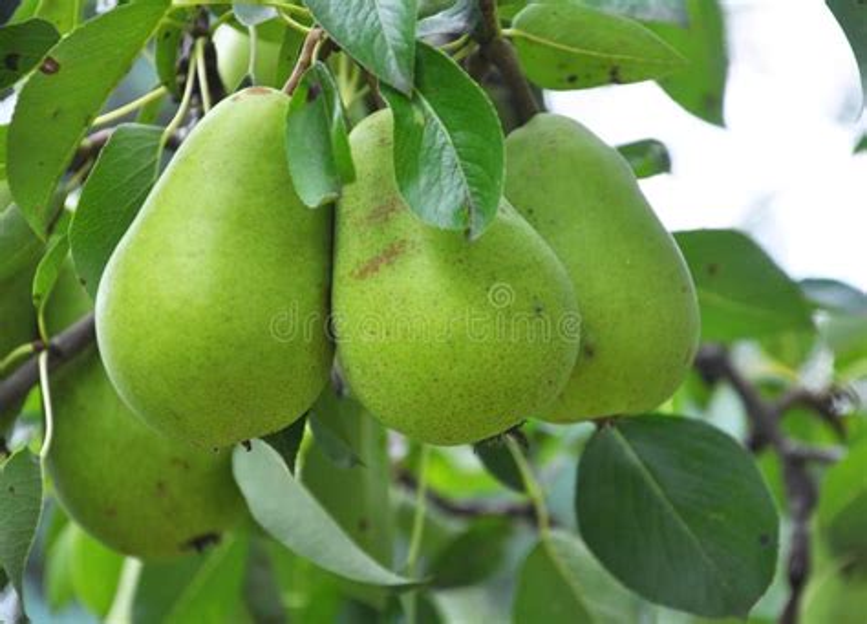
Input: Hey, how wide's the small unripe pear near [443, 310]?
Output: ~67 mm
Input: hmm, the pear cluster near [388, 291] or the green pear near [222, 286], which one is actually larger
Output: The pear cluster
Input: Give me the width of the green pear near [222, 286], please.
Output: ~63 mm
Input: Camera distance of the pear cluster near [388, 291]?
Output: ~635 mm
